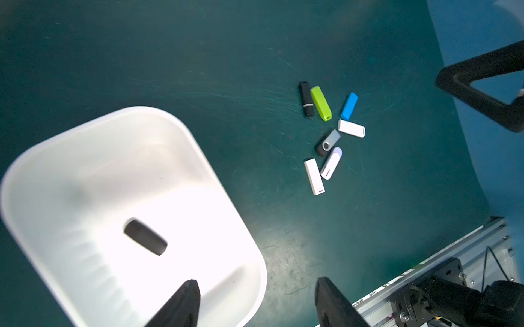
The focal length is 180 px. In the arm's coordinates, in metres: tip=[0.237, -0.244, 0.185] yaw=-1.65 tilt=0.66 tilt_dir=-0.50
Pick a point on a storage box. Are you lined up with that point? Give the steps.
Storage box: at (85, 169)
Spot straight below the gripper: (222, 224)
Gap right in the picture ≈ -0.159 m
Gap up in the picture ≈ 0.066 m
Picture right, in the arm's axes = (cos(yaw), sin(yaw)) = (cos(-1.65), sin(-1.65)) = (-0.079, -0.997)
Picture up, in the arm's axes = (-sin(yaw), cos(yaw)) = (0.997, -0.079)
Move = gap right × picture right + gap up × picture up = -0.159 × (-0.079, -0.997) + 0.066 × (0.997, -0.079) = (0.078, 0.153) m
Goal = tip + move = (0.237, -0.244) + (0.078, 0.153) = (0.315, -0.091) m
Distance to move = √(0.078² + 0.153²) = 0.172 m
Lined up (within 0.02 m)? 0.172 ≥ 0.02, so no
